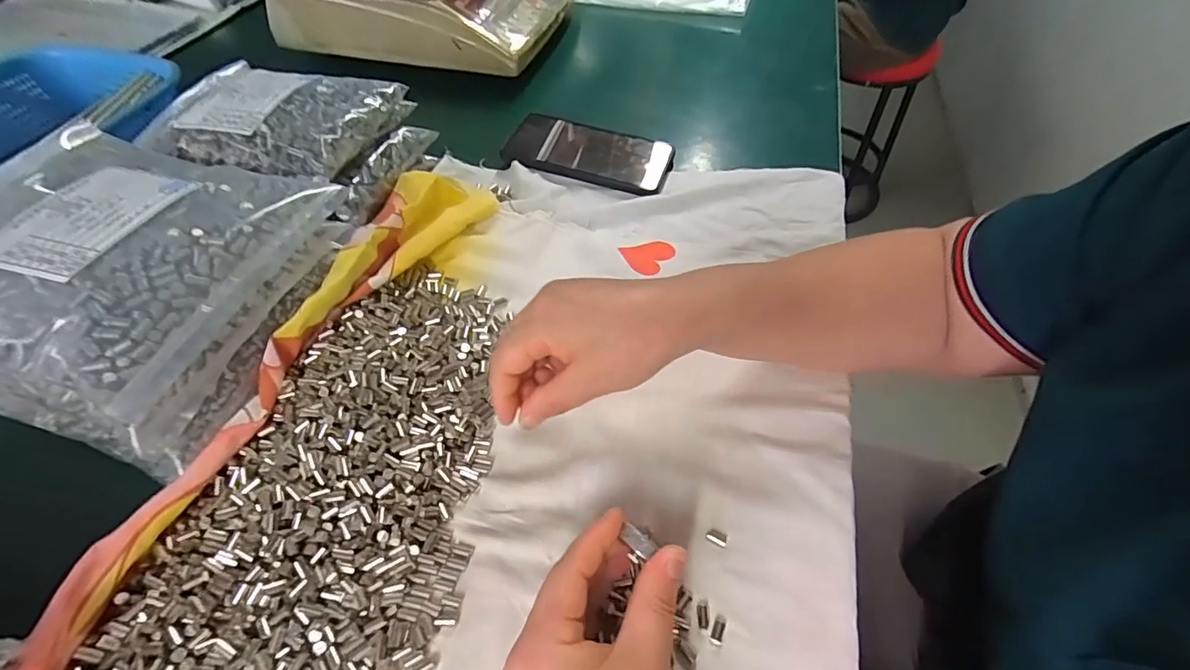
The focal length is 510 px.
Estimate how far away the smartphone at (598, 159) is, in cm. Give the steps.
Opposite edges: (508, 138), (669, 173)
Actual size across the line of sight ≈ 16.4 cm
Size in the image = √((669 - 508)² + (173 - 138)²) = 165 px
Depth = focal length × actual size / size in the image = 510 × 16.4 / 165 = 50.7 cm
